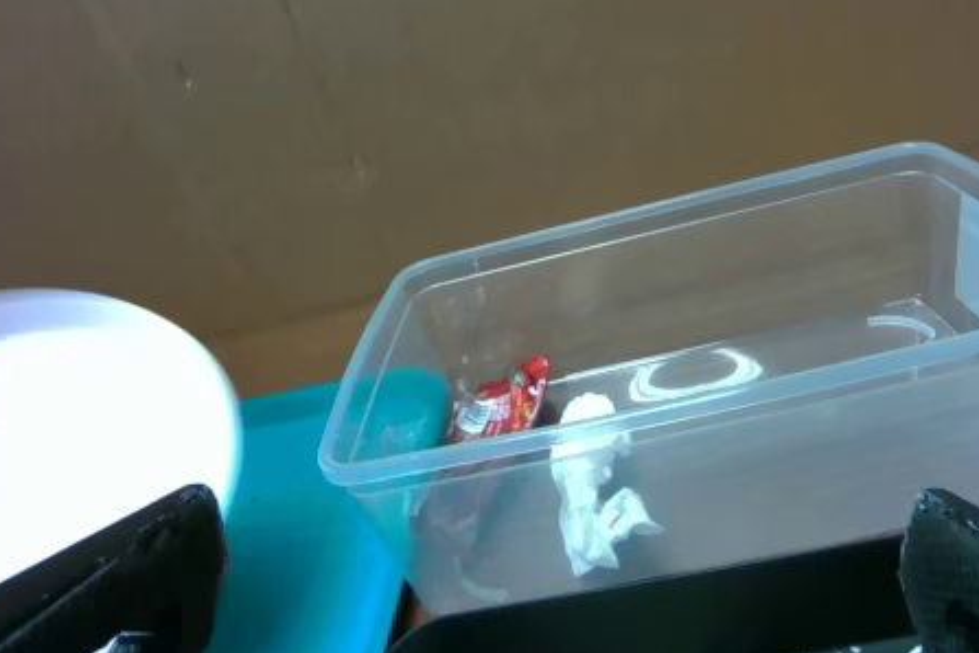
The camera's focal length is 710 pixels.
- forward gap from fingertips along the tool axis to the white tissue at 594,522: 0.15 m
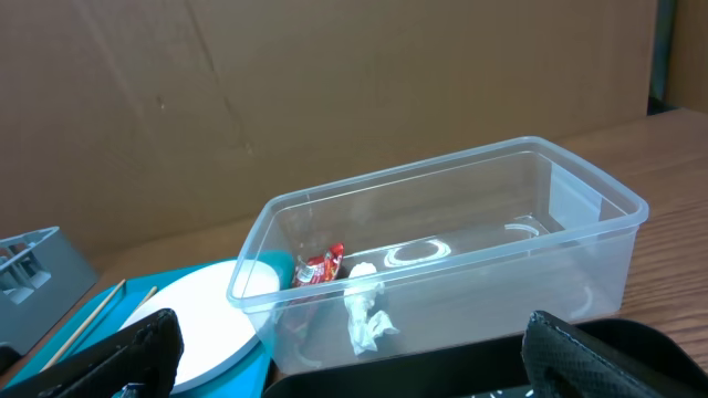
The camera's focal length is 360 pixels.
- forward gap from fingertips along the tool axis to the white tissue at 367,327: 0.14 m
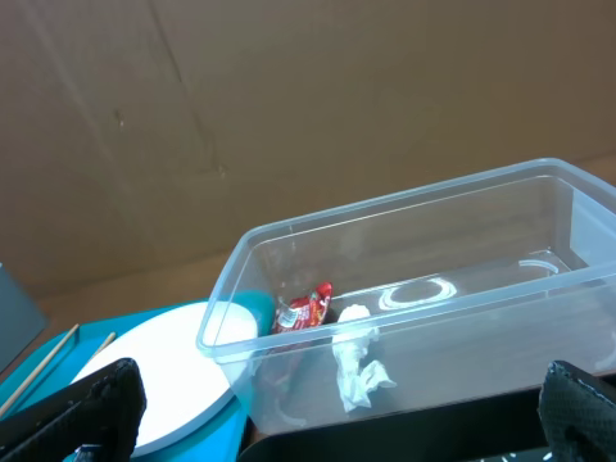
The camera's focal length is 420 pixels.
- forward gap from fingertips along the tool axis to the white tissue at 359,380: 0.15 m
